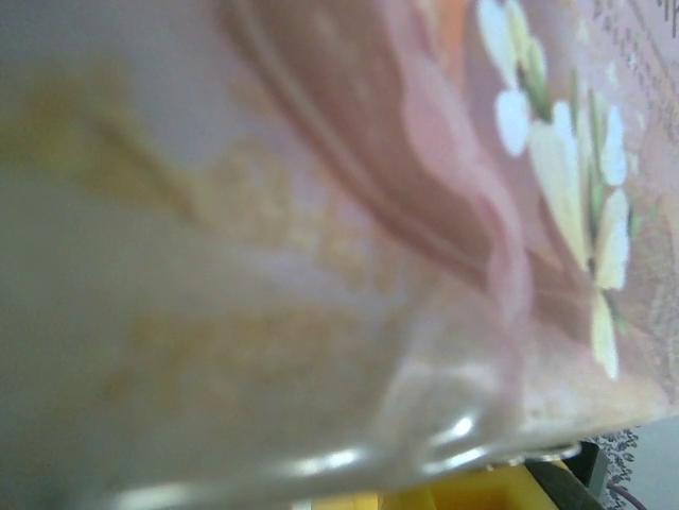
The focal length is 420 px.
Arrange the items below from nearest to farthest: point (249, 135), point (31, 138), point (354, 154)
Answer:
point (31, 138) → point (249, 135) → point (354, 154)

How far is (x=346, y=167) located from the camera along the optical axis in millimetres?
112

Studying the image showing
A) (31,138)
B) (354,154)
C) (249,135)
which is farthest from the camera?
(354,154)

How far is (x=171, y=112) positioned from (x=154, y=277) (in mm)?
34

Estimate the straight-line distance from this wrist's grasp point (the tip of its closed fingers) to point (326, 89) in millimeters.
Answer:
81

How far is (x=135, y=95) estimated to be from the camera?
3.14 inches

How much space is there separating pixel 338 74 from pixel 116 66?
58mm

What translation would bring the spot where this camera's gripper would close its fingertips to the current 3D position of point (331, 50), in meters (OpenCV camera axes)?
(-0.001, -0.091, 0.019)

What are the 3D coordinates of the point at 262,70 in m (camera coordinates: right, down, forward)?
(-0.016, -0.044, 0.097)

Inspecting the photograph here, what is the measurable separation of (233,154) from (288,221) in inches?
0.75

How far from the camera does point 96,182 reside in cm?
7.4

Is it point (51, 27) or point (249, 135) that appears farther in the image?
point (249, 135)

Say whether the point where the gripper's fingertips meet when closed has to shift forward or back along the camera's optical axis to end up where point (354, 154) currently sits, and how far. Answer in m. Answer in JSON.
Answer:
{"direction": "forward", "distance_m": 0.021}

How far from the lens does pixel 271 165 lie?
0.318ft

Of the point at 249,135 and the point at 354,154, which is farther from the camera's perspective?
the point at 354,154

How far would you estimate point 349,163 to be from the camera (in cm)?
11.3

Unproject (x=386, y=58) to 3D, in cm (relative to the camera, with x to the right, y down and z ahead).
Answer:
(1.7, -6.2, 13.0)

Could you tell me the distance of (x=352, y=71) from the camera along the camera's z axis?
119mm

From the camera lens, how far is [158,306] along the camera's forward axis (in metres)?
0.073

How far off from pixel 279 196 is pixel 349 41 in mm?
55

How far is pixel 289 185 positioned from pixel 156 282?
3.9 centimetres

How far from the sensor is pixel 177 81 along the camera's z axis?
0.085 metres

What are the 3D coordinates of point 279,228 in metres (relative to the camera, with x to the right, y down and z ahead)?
(-0.012, -0.007, 0.095)

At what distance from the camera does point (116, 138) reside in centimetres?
7.7

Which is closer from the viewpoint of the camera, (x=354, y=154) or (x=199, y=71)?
(x=199, y=71)
